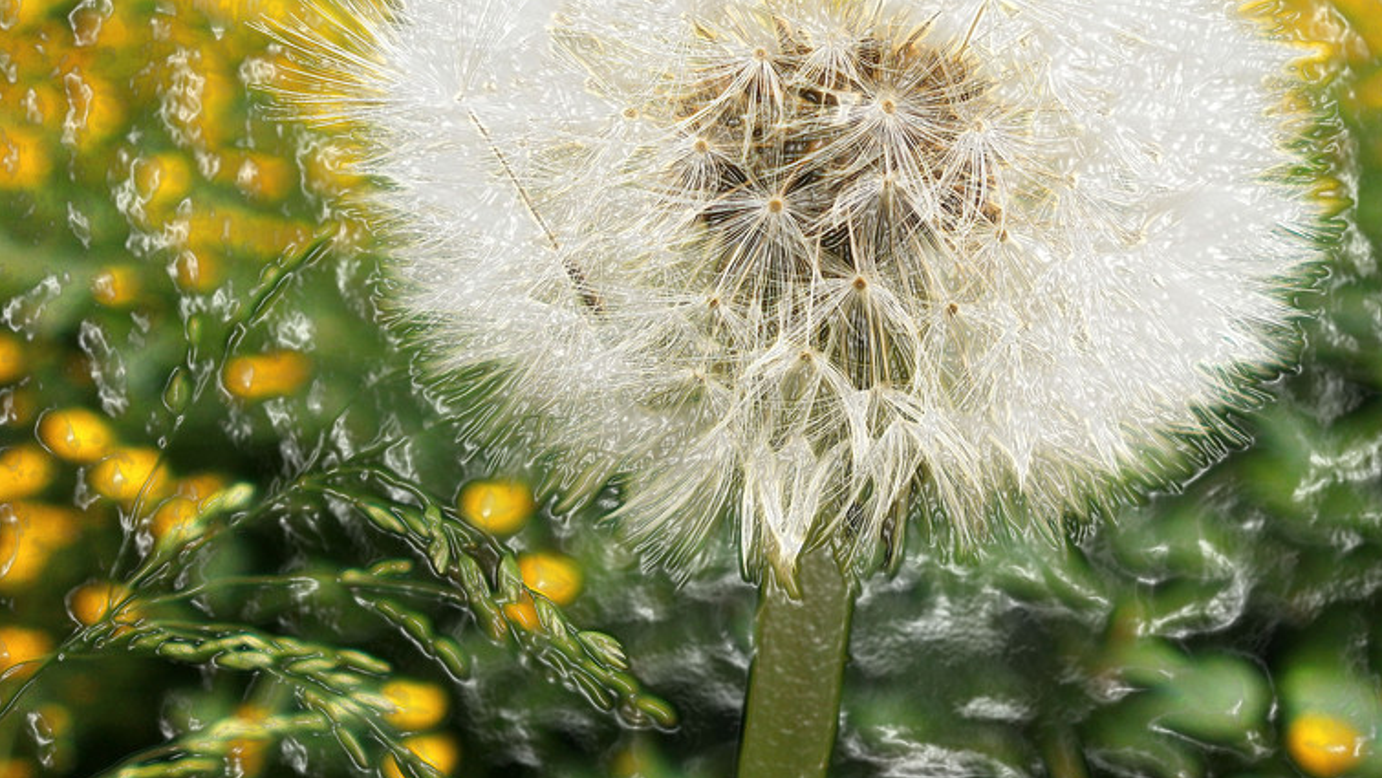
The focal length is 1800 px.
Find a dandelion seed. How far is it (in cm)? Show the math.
Location: (828, 136)
Endpoints: (313, 43), (1306, 229)
Span in pixels = √((1306 - 313)² + (229 - 43)²) = 1010 px
Physical span ≈ 4.9 cm
Depth = focal length · physical span / span in pixels = 1800 · 4.9 / 1010 = 8.7 cm
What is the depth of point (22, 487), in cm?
10.8
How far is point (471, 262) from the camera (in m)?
0.09
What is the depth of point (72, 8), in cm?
11.1
